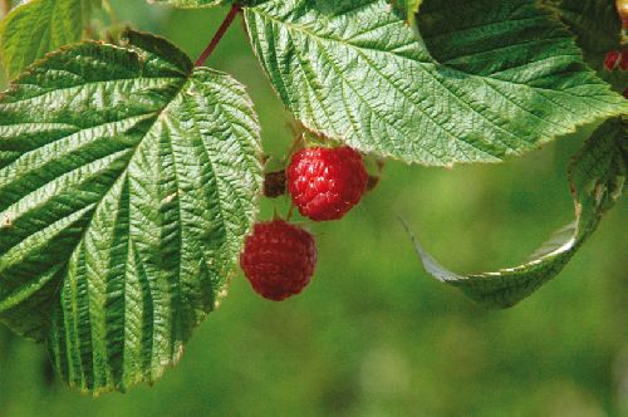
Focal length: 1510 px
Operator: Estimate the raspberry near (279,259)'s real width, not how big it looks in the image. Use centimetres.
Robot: 1.9 centimetres.
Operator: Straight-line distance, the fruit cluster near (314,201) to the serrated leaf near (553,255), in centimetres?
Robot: 5.6 centimetres.
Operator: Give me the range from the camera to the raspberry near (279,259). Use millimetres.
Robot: 378 millimetres.
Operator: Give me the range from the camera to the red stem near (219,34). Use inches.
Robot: 13.2 inches.
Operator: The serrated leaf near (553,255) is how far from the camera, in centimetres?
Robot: 33.2 centimetres.
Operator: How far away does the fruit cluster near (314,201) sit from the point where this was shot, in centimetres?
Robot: 34.6 centimetres.
